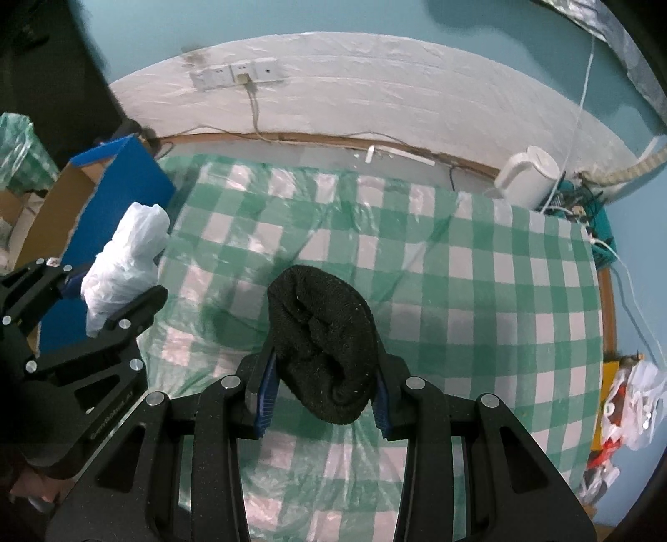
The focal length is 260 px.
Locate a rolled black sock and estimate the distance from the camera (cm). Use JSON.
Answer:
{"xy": [323, 338], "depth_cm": 9.3}

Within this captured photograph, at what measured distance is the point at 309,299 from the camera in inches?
3.84

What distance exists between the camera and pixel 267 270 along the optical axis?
10.11 inches

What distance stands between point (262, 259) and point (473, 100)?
0.716m

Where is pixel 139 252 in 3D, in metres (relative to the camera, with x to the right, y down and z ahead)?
(-0.106, -0.010, 0.122)

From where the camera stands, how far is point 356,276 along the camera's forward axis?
9.95 inches

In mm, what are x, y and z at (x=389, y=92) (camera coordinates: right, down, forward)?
(190, -506, 590)

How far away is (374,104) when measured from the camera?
642mm

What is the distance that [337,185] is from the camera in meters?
0.275

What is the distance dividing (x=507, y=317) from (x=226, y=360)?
294mm

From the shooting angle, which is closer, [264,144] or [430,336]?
[430,336]

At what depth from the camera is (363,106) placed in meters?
0.661

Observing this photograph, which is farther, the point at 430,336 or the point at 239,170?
the point at 239,170

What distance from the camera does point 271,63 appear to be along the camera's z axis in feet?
1.856

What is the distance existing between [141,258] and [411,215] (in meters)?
0.252

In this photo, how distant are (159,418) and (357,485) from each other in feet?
0.666

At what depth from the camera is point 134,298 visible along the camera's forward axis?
12.4cm

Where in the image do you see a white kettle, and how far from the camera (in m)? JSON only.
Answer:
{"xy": [527, 177], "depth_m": 0.489}

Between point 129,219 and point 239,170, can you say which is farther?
point 239,170
